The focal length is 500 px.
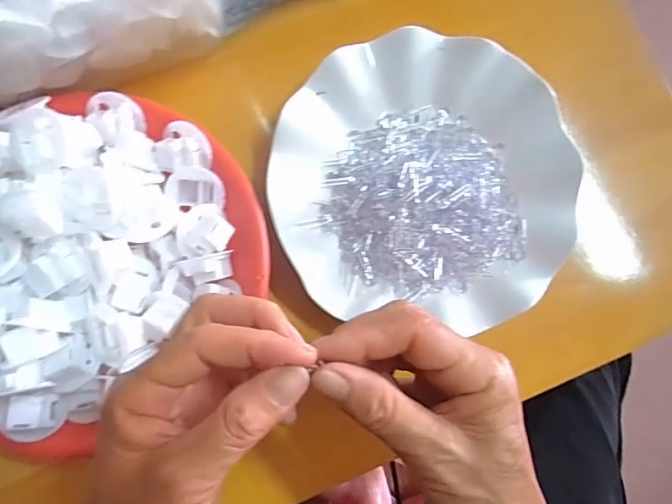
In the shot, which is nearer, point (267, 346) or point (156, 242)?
point (267, 346)

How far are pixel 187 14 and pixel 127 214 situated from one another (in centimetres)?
12.0

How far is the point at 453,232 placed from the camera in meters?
0.294

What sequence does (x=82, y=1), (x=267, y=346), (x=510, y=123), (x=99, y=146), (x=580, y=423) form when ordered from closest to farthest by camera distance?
(x=267, y=346)
(x=82, y=1)
(x=99, y=146)
(x=510, y=123)
(x=580, y=423)

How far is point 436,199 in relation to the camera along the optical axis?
0.290 m

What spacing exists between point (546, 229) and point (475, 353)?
0.420 feet

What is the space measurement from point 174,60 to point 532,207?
241mm

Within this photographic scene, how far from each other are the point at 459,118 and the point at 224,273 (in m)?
0.177

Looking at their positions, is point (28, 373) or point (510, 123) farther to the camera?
point (510, 123)

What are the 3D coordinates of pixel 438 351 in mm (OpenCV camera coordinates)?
(42, 41, 204)

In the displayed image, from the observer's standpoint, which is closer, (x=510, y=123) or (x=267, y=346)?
(x=267, y=346)

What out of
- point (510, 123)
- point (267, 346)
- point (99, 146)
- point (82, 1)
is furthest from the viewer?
point (510, 123)

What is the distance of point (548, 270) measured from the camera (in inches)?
11.56

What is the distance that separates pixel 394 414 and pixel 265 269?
11.8cm

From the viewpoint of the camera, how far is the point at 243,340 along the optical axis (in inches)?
7.59

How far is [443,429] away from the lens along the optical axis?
20.2 cm

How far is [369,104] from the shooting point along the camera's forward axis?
31.3 cm

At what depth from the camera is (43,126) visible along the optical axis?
253 millimetres

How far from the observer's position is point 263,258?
0.931 feet

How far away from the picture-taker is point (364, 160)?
304 mm

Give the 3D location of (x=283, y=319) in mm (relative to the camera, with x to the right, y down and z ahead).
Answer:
(-23, 30, 221)

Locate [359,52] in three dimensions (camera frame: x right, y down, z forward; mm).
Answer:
(14, -122, 303)

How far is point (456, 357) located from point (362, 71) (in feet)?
0.617
